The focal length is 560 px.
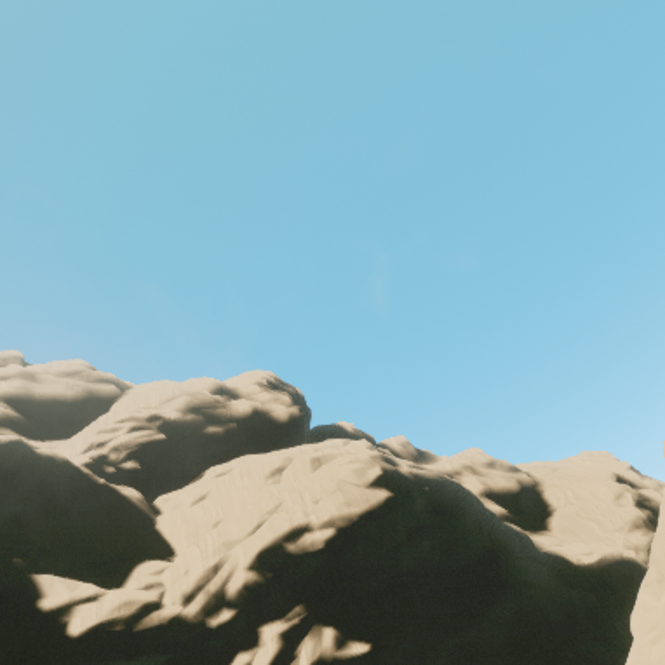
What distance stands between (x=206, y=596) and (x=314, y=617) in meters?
8.49

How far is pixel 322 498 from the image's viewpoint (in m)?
49.2

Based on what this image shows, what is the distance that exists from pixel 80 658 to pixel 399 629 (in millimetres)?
22485

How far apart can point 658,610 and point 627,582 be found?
48911 mm

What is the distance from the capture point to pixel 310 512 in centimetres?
4755

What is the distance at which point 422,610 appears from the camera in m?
45.5

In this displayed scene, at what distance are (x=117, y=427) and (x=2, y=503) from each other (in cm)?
1450

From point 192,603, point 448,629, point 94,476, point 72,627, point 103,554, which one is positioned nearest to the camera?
point 72,627

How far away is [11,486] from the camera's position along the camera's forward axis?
54.1 meters

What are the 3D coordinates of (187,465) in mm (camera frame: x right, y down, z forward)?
(-16375, 15857, 66557)

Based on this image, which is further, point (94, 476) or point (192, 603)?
point (94, 476)

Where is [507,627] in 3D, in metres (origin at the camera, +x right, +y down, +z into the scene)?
(16.92, 28.58, 49.92)

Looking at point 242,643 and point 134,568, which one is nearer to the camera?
point 242,643

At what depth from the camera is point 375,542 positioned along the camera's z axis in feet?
156

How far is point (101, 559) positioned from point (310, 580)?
19452 millimetres

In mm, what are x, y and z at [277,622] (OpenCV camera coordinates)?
(-3939, 22091, 41511)

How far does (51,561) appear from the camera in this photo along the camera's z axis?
49.2 meters

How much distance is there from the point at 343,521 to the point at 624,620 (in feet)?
129

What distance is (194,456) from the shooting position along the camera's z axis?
6755 centimetres

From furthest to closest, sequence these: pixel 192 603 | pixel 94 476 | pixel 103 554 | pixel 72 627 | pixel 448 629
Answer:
pixel 94 476
pixel 103 554
pixel 448 629
pixel 192 603
pixel 72 627

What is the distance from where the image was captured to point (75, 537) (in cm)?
5231

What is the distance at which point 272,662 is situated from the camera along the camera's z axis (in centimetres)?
3947

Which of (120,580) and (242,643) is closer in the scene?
(242,643)
